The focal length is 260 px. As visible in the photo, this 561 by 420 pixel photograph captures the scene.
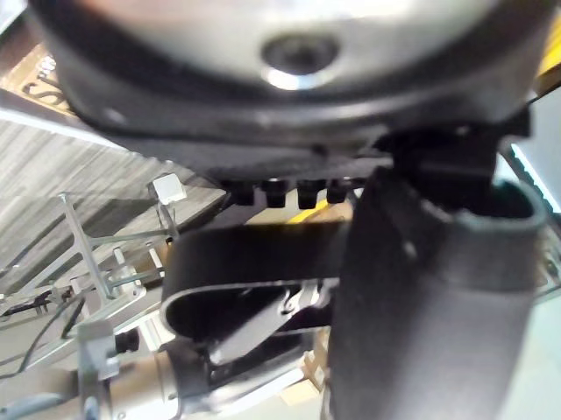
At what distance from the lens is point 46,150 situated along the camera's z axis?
3.357 ft

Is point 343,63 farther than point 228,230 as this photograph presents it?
No

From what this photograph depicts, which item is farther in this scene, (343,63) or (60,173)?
(60,173)

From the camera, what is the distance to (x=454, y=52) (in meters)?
0.043

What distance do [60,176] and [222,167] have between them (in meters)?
1.518

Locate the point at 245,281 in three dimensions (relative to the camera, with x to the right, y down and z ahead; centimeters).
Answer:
(-2.4, 2.9, 13.3)

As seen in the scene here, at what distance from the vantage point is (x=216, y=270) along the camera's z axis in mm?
135

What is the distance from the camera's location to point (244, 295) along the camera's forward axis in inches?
6.54

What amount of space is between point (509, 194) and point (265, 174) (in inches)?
2.02

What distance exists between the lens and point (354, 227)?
6.6cm

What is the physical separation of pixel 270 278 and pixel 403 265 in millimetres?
94

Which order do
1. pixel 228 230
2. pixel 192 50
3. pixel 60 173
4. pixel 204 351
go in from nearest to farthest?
pixel 192 50
pixel 228 230
pixel 204 351
pixel 60 173

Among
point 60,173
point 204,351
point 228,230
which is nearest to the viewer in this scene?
point 228,230

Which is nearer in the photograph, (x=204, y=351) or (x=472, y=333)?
(x=472, y=333)

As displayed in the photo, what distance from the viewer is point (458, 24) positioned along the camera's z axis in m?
0.040

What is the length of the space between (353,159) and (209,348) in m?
0.161

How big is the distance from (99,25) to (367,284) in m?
0.068

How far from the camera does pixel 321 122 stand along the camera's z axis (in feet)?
0.160

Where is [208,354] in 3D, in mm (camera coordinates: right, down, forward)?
(-61, 94, 189)

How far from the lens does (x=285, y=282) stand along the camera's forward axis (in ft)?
0.447

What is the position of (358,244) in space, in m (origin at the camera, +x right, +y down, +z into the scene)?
(0.016, 0.005, 0.063)

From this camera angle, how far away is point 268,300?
0.533ft
